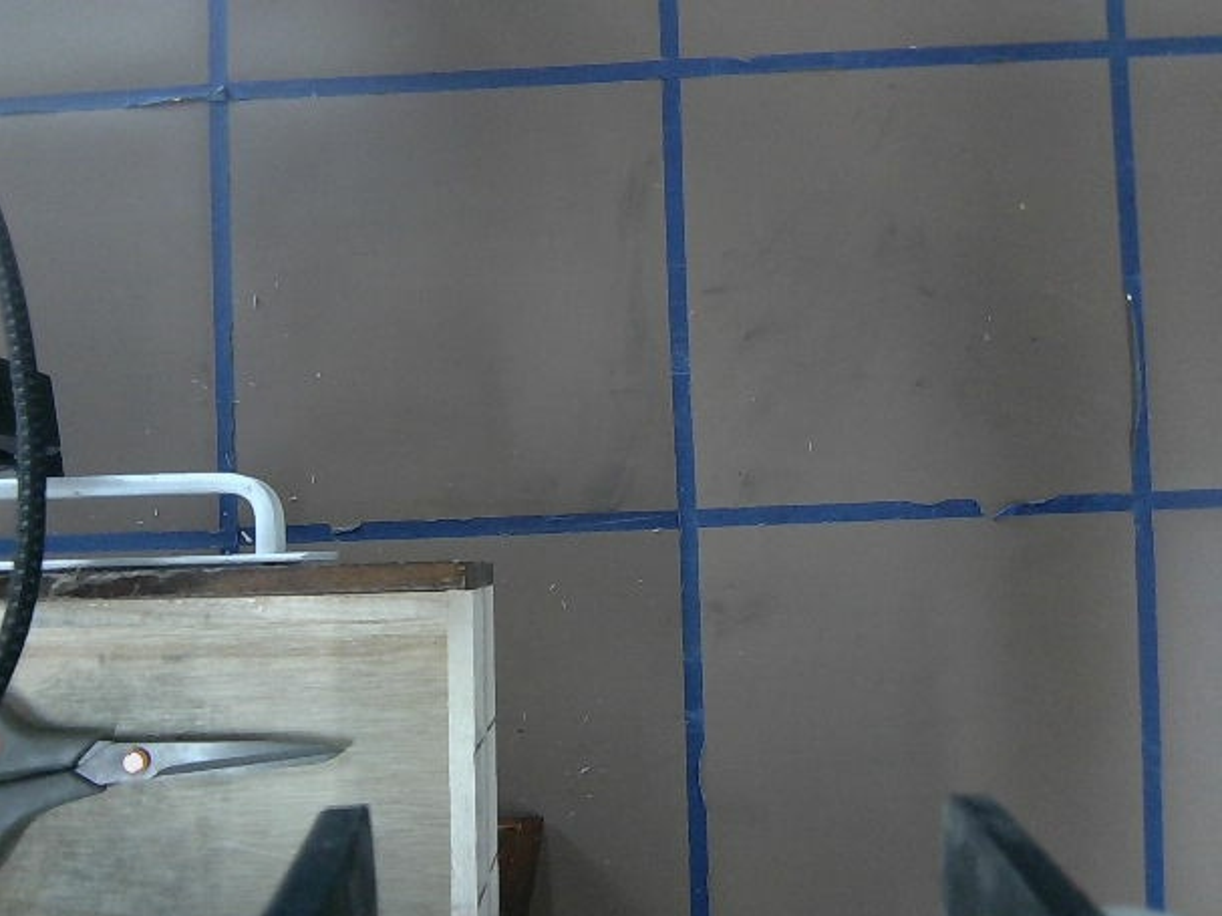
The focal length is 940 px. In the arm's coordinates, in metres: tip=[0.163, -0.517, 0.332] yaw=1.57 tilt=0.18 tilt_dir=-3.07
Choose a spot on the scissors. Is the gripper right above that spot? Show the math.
Scissors: pixel (29, 766)
Spot straight below the gripper: (621, 642)
Offset right in the picture: about -0.235 m
Offset up in the picture: about -0.031 m
Picture right, in the arm's axes = (cos(yaw), sin(yaw)) = (cos(1.57), sin(1.57)) = (0.001, 1.000)
Picture up, in the arm's axes = (-sin(yaw), cos(yaw)) = (-1.000, 0.001)
Move = offset right * picture right + offset up * picture up = -0.235 * (0.001, 1.000) + (-0.031) * (-1.000, 0.001) = (0.031, -0.235) m
Goal = tip + move = (0.163, -0.517) + (0.031, -0.235) = (0.194, -0.752) m
Length of the move = sqrt(0.031^2 + (-0.235)^2) = 0.237 m
Lined up (within 0.02 m)? 0.237 >= 0.02, so no
